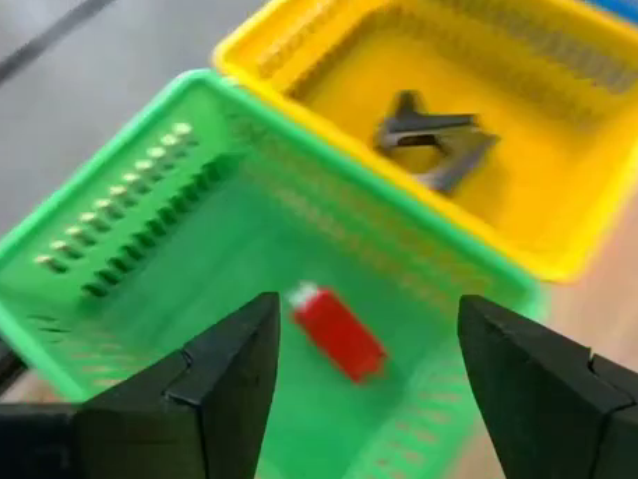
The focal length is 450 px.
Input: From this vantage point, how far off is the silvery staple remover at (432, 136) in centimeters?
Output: 20
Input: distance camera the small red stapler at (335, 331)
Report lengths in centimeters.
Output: 17
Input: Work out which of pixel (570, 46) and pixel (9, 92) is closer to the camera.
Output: pixel (570, 46)
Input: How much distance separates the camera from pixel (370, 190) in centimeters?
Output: 16
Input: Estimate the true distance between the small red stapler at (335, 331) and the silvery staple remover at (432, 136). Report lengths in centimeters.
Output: 10
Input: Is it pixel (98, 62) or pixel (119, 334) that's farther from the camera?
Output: pixel (98, 62)
